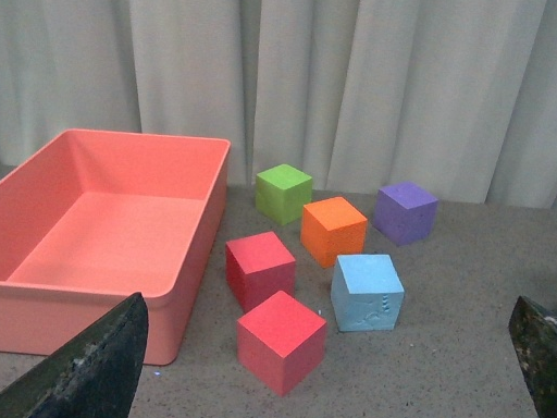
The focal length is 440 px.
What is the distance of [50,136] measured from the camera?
0.73 metres

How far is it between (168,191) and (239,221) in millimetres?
127

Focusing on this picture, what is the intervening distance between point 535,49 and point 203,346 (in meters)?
0.59

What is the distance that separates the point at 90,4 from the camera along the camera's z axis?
610 millimetres

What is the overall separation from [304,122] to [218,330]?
360 mm

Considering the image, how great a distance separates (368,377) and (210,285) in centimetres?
20.9

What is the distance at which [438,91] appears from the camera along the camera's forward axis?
63.2 cm

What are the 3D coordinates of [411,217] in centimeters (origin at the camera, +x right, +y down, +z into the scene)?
(17.8, 1.1, 57.7)

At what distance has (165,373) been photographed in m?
0.40

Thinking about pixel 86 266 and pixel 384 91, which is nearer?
pixel 86 266

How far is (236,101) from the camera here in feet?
2.18

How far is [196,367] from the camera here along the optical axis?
40.8 centimetres

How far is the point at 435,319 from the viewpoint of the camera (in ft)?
1.57

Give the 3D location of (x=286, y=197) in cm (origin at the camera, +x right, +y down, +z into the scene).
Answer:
(1.2, -1.5, 60.8)

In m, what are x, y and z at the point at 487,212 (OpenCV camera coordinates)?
(0.340, 0.006, 0.698)

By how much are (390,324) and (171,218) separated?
1.117 ft

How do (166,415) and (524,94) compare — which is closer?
(166,415)

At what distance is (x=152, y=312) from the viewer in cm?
35.8

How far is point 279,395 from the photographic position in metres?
0.38

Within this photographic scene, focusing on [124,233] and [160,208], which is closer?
[124,233]

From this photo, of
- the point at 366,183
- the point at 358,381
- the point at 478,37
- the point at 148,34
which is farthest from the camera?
the point at 366,183

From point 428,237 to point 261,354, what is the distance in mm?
348

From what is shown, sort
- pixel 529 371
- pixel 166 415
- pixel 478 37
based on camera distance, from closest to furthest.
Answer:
pixel 529 371, pixel 166 415, pixel 478 37
